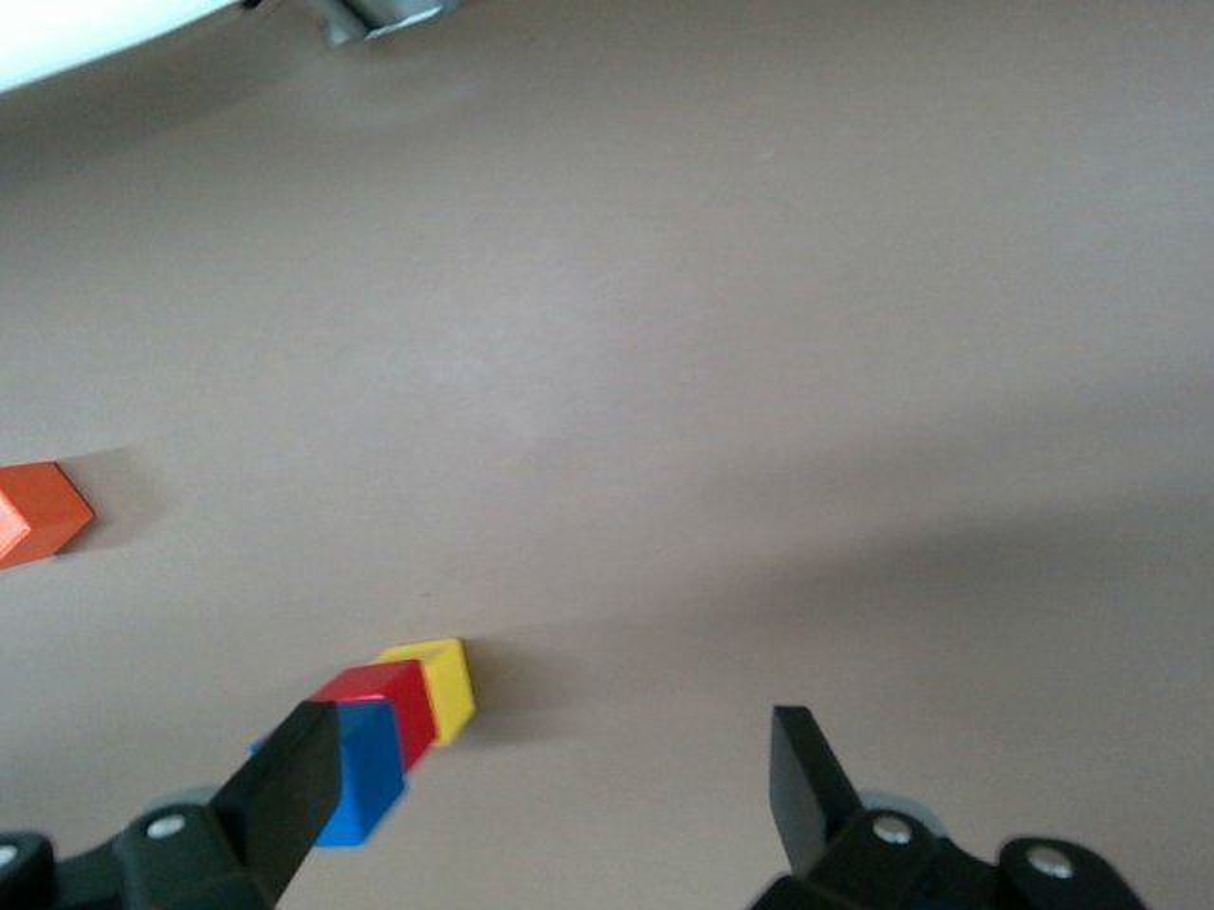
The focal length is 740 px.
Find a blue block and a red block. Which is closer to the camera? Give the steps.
Blue block: pixel (372, 768), depth ≈ 34.2 cm
Red block: pixel (399, 683), depth ≈ 39.4 cm
Comparison: 34.2 < 39.4
Closer to the camera: blue block
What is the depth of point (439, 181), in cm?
43.8
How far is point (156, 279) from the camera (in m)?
0.47
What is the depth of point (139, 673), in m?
0.51
